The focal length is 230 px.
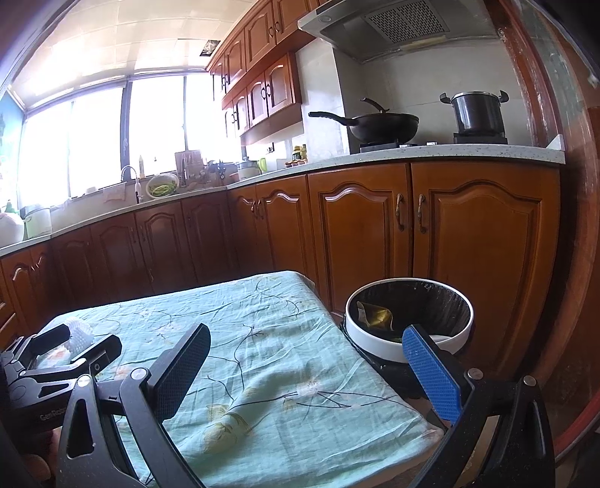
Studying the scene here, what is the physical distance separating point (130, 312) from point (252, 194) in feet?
3.313

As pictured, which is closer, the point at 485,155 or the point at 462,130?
the point at 485,155

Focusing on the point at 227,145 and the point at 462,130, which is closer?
the point at 462,130

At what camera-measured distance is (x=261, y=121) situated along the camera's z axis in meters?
1.486

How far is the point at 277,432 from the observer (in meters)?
0.171

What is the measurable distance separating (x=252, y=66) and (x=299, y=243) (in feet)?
4.408

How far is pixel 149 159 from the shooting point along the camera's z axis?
1.593 m

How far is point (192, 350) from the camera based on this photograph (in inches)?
3.40

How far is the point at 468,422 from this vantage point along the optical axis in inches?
1.57

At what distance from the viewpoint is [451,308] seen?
325mm

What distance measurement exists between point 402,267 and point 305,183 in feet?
1.689

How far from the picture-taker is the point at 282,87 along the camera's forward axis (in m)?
1.210

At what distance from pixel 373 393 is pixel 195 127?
8.214 feet

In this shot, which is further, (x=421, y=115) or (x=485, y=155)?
(x=421, y=115)

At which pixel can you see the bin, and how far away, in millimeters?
(408, 313), 394 millimeters

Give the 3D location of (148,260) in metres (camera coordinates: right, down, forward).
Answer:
(-1.037, 0.019, 1.293)

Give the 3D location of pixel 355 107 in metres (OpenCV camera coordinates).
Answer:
(0.273, -0.795, 1.024)

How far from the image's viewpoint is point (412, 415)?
0.168 metres
